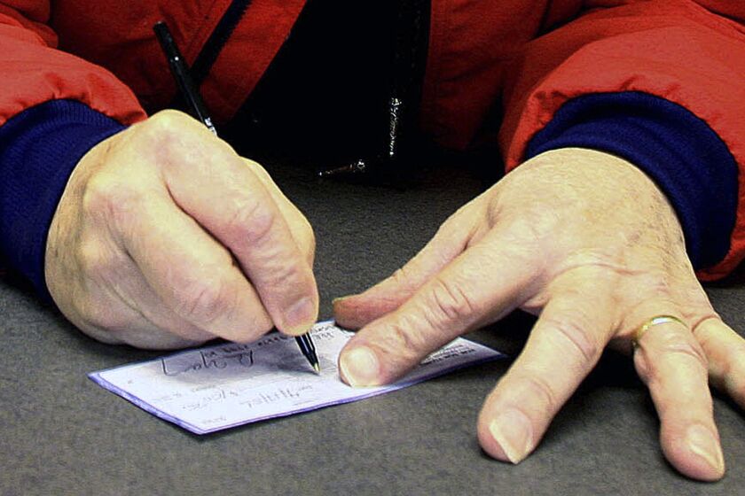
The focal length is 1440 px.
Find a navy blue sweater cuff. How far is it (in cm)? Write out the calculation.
Position in the image: (660, 158)
Opposite edges: (575, 98), (734, 215)
Size in the image = √((734 − 575)² + (215 − 98)²) = 197 px
Real size ≈ 8.7 cm
Depth = focal length × real size / size in the image = 1440 × 8.7 / 197 = 63.6 cm
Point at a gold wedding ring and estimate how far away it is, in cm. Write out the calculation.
Position in the image: (652, 324)
Opposite edges: (631, 337), (675, 316)
Size in the image = √((675 − 631)² + (337 − 316)²) = 49 px
Real size ≈ 1.8 cm
Depth = focal length × real size / size in the image = 1440 × 1.8 / 49 = 52.9 cm
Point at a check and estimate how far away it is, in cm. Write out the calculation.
Position in the image: (259, 379)
Opposite edges: (92, 379), (500, 354)
Size in the image = √((500 − 92)² + (379 − 354)²) = 409 px
Real size ≈ 14.8 cm
Depth = focal length × real size / size in the image = 1440 × 14.8 / 409 = 52.1 cm
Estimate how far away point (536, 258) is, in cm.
54.4
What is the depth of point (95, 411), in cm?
49.9
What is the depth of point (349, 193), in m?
0.739
